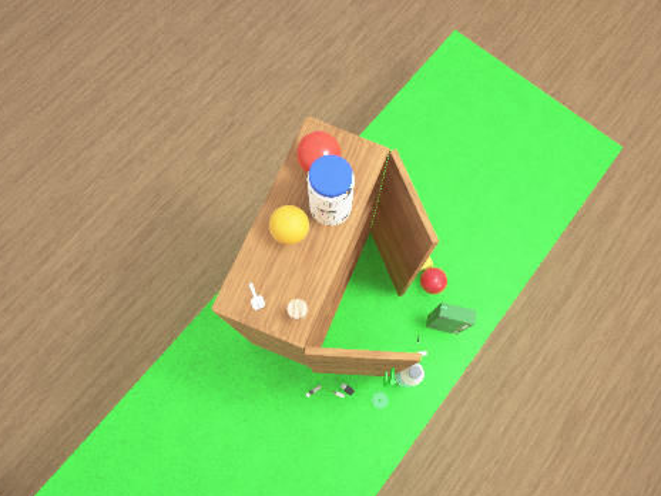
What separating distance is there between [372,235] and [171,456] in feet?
2.559

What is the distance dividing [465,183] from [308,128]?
670 mm

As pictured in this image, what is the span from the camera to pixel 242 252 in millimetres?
934

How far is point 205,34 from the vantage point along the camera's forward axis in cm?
244.4

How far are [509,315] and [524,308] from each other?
7.6cm

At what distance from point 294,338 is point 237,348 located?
520 mm

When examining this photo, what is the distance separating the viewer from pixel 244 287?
91.5 centimetres

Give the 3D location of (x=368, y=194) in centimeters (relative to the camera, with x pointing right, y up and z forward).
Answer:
(7.2, 10.2, 97.0)

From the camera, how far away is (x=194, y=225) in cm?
216.2

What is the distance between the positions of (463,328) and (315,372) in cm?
40.6

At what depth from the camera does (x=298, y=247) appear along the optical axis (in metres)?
0.938

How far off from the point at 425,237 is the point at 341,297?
0.477 metres

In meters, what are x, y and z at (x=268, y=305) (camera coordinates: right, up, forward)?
(-0.109, -0.103, 0.905)

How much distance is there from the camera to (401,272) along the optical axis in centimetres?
127.1

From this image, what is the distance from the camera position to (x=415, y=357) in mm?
877

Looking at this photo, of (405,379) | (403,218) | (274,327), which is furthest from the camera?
(405,379)

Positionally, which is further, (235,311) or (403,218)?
(403,218)

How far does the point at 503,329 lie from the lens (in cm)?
203.1

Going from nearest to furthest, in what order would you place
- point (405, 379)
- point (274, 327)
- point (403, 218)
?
point (274, 327) < point (403, 218) < point (405, 379)

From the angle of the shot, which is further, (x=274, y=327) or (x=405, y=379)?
(x=405, y=379)

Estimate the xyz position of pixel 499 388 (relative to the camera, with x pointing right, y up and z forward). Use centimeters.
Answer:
(67.5, -56.1, 196.0)

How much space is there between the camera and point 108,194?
7.226 ft
